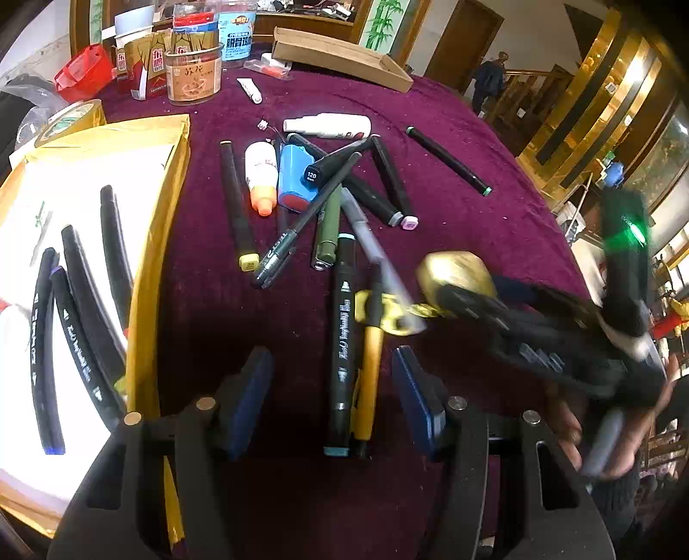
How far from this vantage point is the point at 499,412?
6.36 inches

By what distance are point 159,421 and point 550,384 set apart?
0.31 meters

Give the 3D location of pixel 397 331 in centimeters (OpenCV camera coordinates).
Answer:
(4.4, 3.2, 17.2)

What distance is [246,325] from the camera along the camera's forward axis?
153 mm

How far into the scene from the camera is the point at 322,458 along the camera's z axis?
12.5 centimetres

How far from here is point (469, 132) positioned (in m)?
0.43

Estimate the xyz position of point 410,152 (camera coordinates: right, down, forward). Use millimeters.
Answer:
(102, -170, 305)

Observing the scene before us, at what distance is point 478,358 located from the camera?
0.18 meters

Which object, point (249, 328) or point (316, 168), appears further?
point (316, 168)

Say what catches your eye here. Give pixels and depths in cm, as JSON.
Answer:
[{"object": "gold tin", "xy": [457, 269], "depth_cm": 18.5}, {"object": "black marker", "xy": [342, 340], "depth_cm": 14.8}, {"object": "green cap", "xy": [487, 191], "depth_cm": 29.7}, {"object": "yellow pen", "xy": [370, 366], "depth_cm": 14.6}, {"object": "gold box", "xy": [147, 241], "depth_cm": 11.1}]

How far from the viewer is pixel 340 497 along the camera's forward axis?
0.374 ft

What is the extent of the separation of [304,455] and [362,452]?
33 millimetres

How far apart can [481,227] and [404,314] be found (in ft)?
0.57

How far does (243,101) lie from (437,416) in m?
0.39

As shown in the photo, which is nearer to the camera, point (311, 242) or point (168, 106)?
point (311, 242)

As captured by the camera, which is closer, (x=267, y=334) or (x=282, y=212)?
(x=267, y=334)

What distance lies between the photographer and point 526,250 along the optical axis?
274mm

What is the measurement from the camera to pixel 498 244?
25.9cm
